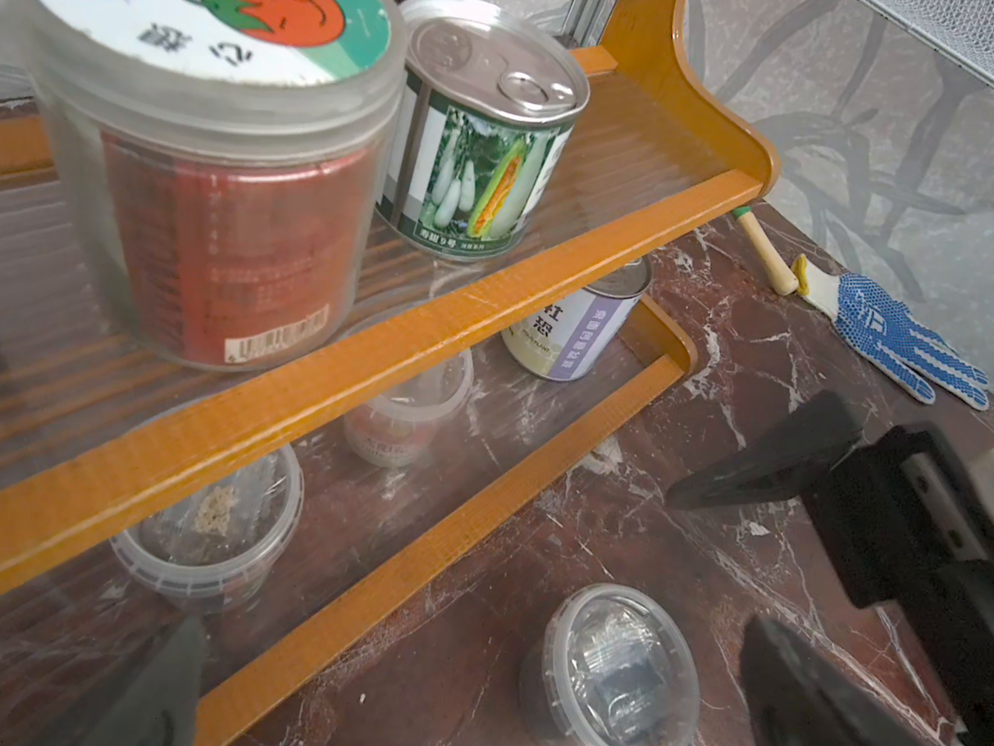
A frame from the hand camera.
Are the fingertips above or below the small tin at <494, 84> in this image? below
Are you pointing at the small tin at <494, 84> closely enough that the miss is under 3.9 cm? nope
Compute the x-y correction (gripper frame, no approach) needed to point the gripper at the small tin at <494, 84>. right: 1.0 cm, then up: 7.5 cm
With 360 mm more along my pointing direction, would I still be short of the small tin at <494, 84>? nope
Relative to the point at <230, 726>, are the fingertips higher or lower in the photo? higher
